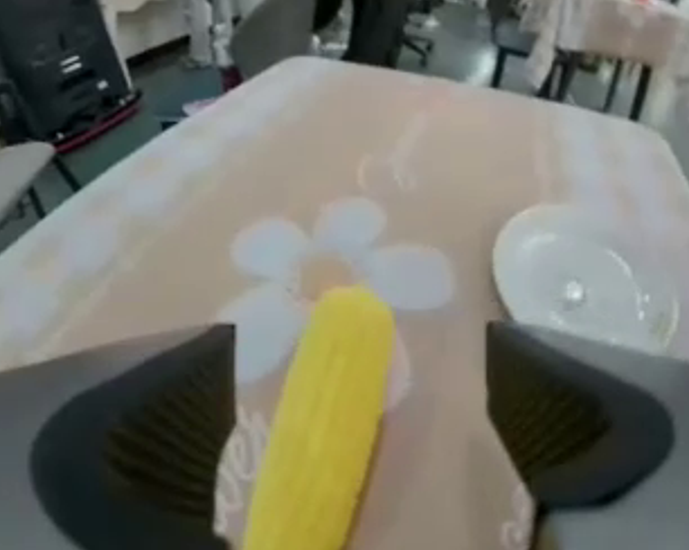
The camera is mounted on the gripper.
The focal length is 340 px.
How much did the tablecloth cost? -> Can't tell from a photo.
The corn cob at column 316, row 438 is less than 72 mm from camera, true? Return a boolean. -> false
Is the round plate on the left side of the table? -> No, the plate is on the right side.
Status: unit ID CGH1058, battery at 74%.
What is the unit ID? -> The unit ID is CGH1058.
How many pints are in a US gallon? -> Eight pints.
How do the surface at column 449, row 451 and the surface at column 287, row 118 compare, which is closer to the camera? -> the surface at column 449, row 451
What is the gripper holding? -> The gripper doesn't appear to be holding anything; its jaws are open.
